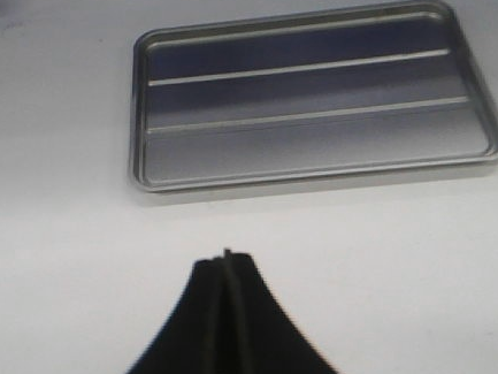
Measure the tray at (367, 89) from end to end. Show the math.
Actual size: about 23.8 cm
Edge pixels: (132, 112), (480, 78)
Size in the image = sqrt((480 - 132)^2 + (112 - 78)^2) = 350 px
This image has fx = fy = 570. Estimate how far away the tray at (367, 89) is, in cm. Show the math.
Depth = focal length * actual size / size in the image = 570 * 23.8 / 350 = 38.8 cm
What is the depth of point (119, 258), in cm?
34.0
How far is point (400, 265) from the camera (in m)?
0.32
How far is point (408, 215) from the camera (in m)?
0.34
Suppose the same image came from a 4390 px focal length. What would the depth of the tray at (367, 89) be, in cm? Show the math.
Depth = focal length * actual size / size in the image = 4390 * 23.8 / 350 = 298.5 cm
